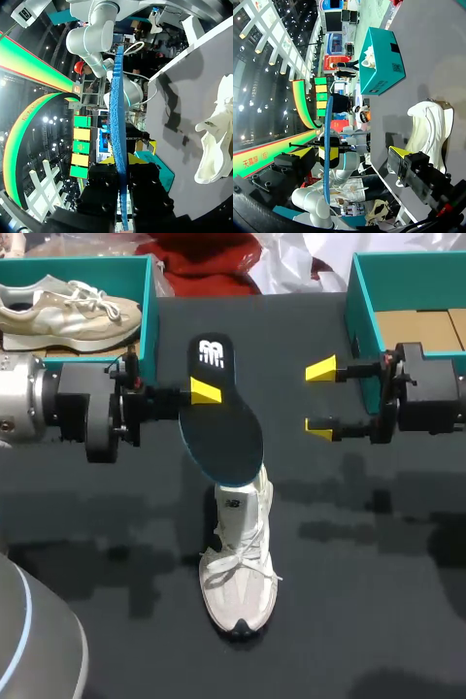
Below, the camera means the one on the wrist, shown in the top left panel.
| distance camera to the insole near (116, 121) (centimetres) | 7.4 |
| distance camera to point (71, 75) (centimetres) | 596.8 |
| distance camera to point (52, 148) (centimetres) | 513.1 |
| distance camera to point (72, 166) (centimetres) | 657.5 |
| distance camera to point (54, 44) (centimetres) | 392.3 |
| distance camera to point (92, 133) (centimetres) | 706.1 |
